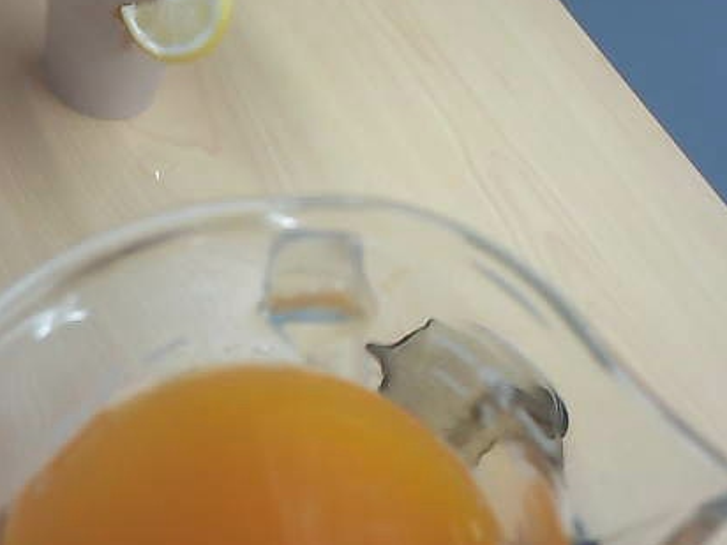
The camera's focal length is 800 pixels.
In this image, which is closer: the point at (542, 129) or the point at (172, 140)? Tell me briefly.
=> The nearer one is the point at (172, 140).
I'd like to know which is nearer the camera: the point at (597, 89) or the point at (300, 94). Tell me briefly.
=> I'd say the point at (300, 94).
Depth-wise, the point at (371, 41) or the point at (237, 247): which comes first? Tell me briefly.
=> Should be the point at (237, 247).
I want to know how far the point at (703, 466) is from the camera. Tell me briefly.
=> It's 44.5 centimetres away.
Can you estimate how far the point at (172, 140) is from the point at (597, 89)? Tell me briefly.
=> That's roughly 35.6 centimetres.
